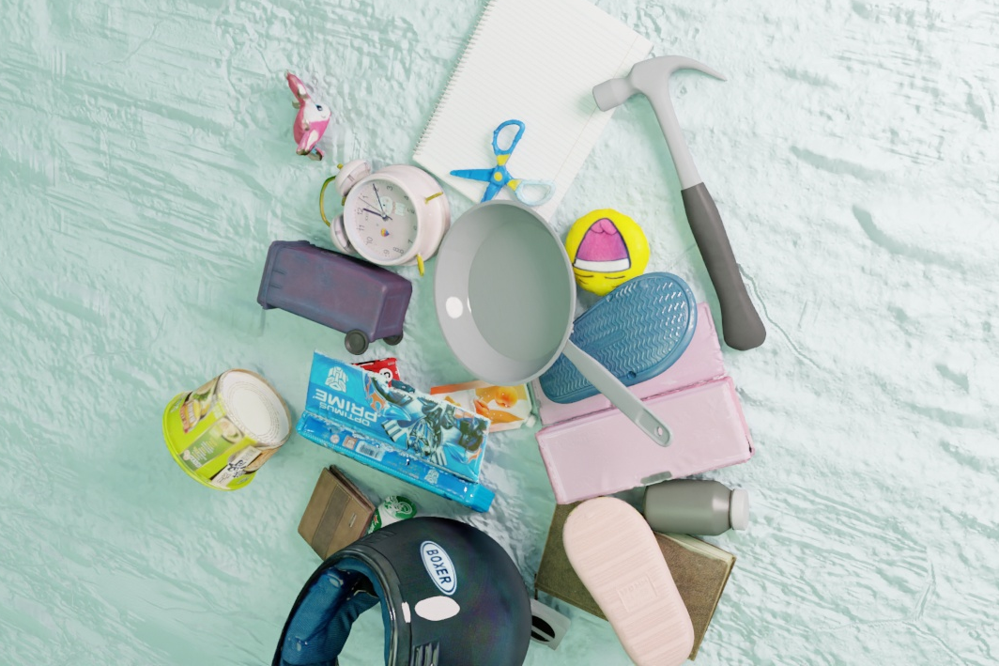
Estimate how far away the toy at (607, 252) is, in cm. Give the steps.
Opposite edges: (573, 267), (641, 228)
Real size: about 8.4 cm
Apparent size = sqrt((641 - 573)^2 + (267 - 228)^2) = 78 px
Focal length: about 860 px
Distance from the camera = focal length * real size / apparent size = 860 * 8.4 / 78 = 92.6 cm
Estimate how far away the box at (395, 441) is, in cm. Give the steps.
Opposite edges: (302, 413), (494, 495)
Real size: about 24.9 cm
Apparent size = sqrt((494 - 302)^2 + (495 - 413)^2) = 209 px
Distance from the camera = focal length * real size / apparent size = 860 * 24.9 / 209 = 102.5 cm
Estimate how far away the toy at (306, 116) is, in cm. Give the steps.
Opposite edges: (293, 73), (303, 155)
Real size: about 9.5 cm
Apparent size = sqrt((303 - 293)^2 + (155 - 73)^2) = 83 px
Distance from the camera = focal length * real size / apparent size = 860 * 9.5 / 83 = 98.4 cm
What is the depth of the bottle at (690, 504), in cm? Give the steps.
Opposite edges: (644, 505), (748, 510)
Real size: about 11.5 cm
Apparent size = sqrt((748 - 644)^2 + (510 - 505)^2) = 104 px
Distance from the camera = focal length * real size / apparent size = 860 * 11.5 / 104 = 95.1 cm
